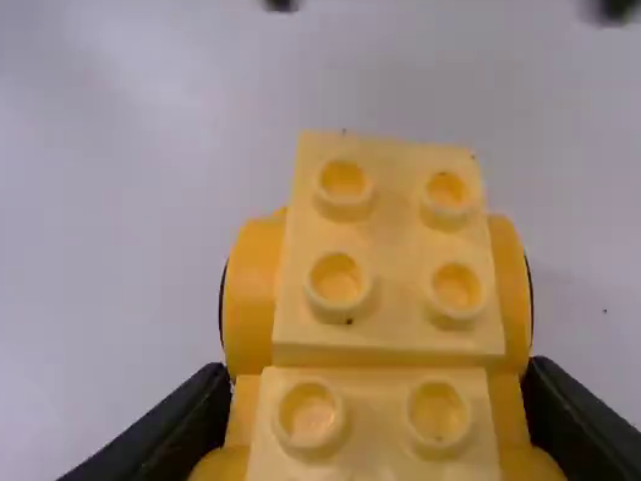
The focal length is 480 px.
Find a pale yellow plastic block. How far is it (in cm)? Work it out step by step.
Pixel: (343, 433)
Opposite edges: (255, 433), (493, 433)
Size in pixels = 493 - 255 = 238 px
Actual size ≈ 3.0 cm
Depth = focal length * actual size / size in pixels = 480 * 3.0 / 238 = 6.1 cm
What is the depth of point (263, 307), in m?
0.080
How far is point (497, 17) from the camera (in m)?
0.208
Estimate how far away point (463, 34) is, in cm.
20.0
